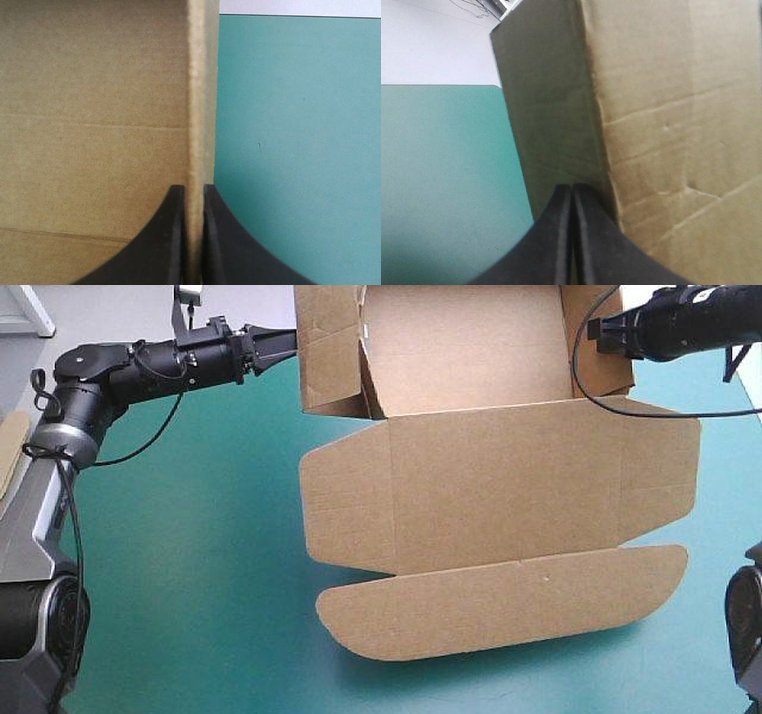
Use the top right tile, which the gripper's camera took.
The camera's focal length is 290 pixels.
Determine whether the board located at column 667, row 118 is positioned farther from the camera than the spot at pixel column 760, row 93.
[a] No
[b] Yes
[a]

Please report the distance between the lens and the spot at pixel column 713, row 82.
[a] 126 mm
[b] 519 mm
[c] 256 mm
[a]

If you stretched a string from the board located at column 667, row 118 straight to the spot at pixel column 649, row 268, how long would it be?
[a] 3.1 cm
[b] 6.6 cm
[b]

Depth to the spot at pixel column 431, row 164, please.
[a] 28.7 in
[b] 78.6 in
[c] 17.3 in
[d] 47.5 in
[c]

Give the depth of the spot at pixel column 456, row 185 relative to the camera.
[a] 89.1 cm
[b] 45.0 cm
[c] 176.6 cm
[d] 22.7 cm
[b]

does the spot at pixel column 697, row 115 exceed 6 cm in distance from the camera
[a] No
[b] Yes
[b]

